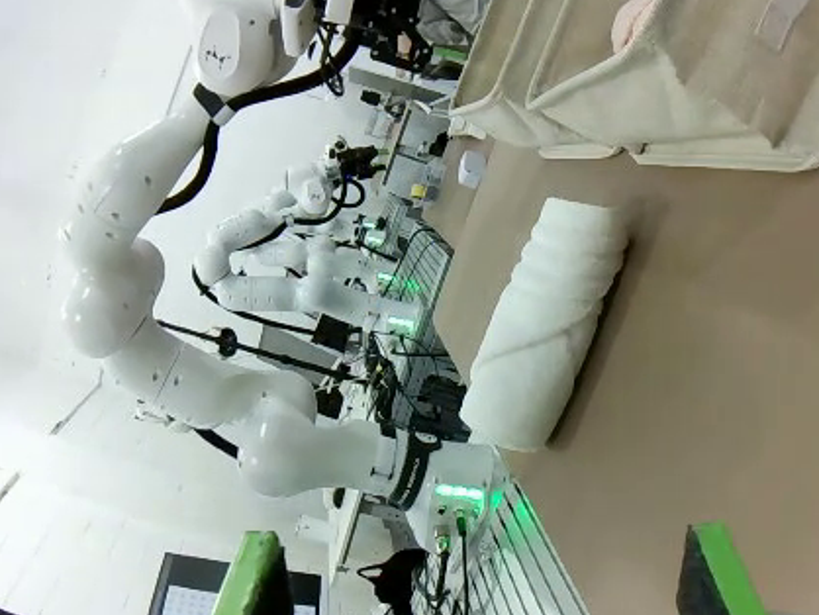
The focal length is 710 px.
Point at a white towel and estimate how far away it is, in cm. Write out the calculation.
Pixel: (543, 322)
Edges: (496, 446), (588, 206)
Size in the image = sqrt((588 - 496)^2 + (446 - 206)^2) = 257 px
Physical size ≈ 21.1 cm
Distance = focal length * physical size / size in the image = 710 * 21.1 / 257 = 58.3 cm
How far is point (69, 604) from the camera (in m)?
2.682
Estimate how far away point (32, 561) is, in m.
2.819
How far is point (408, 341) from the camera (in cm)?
214.7
